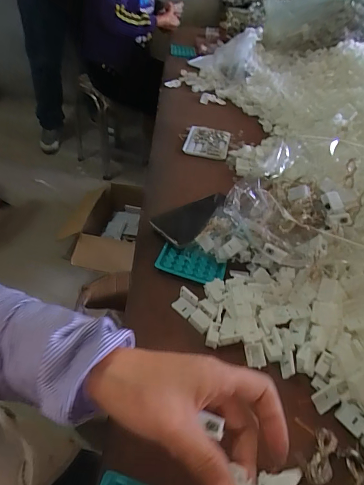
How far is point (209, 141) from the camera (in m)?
0.746
